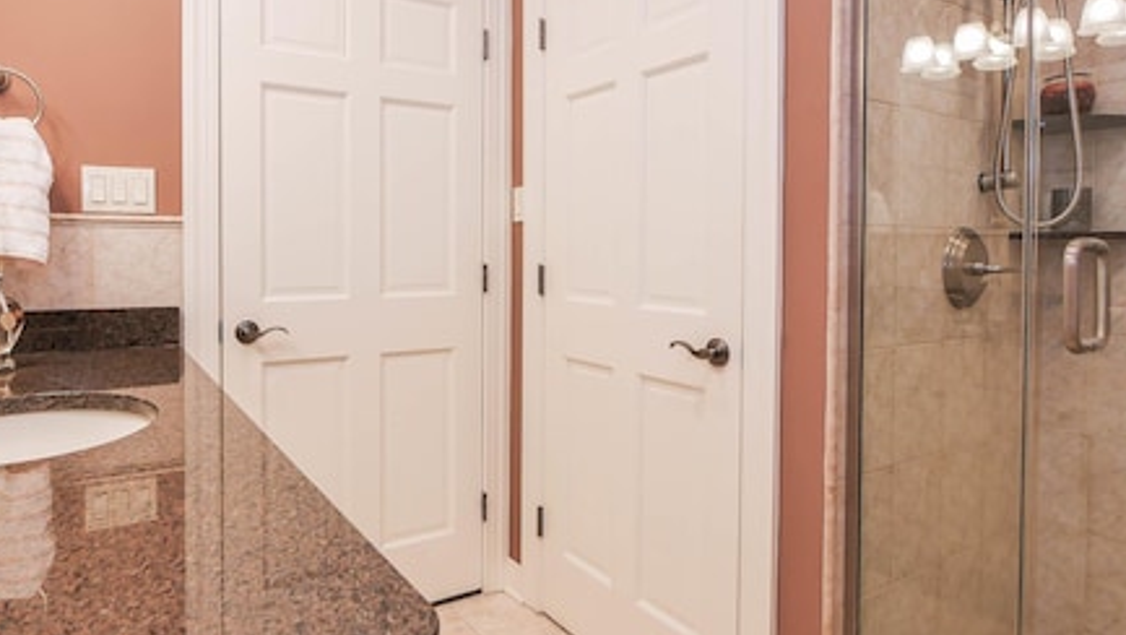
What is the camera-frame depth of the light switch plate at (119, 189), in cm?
185.8
